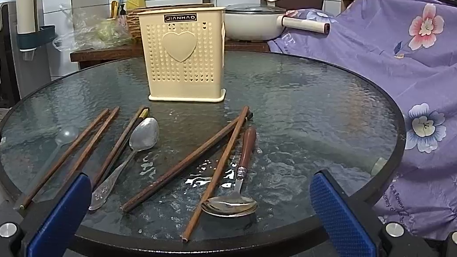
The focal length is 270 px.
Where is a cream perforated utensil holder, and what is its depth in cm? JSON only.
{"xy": [183, 40], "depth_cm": 43.2}
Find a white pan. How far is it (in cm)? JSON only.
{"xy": [254, 23], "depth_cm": 95.0}
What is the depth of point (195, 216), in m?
0.21
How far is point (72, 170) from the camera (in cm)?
27.4
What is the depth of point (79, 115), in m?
0.43
